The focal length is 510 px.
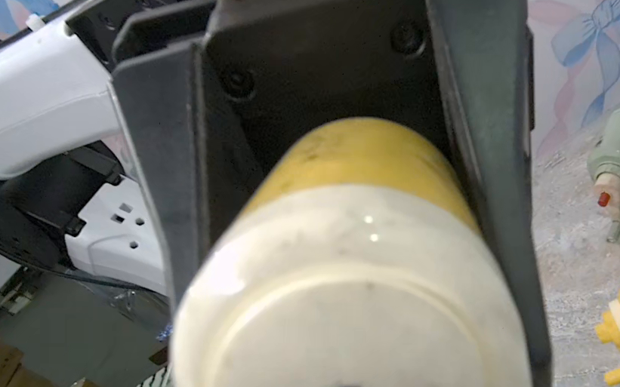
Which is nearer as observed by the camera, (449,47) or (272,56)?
(449,47)

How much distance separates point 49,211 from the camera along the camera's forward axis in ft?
1.324

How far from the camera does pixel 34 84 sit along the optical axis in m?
0.316

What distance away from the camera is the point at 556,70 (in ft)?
2.070

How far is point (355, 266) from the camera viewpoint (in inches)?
2.20

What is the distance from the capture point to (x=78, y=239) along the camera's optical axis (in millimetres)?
402

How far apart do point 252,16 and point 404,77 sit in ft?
0.113

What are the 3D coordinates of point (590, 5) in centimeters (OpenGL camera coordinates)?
(34.2, 21.8, -58.9)

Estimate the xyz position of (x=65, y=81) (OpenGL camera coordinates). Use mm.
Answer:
(-117, 50, -308)

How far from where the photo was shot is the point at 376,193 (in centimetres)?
6.2

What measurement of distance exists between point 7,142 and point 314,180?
0.336 m

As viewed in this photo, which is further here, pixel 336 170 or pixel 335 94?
pixel 335 94

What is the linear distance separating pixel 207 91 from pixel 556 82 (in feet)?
2.087

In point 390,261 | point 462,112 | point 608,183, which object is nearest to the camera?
point 390,261

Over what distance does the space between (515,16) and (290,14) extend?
4.8 cm

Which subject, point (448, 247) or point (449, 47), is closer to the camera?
point (448, 247)

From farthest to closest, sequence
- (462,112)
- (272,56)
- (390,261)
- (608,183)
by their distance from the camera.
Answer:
(608,183), (272,56), (462,112), (390,261)

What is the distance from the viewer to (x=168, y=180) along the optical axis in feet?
0.341

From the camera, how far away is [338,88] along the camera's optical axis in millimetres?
126

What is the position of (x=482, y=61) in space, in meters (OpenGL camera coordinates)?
(0.032, 0.023, -0.093)

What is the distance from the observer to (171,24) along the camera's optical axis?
14.1cm
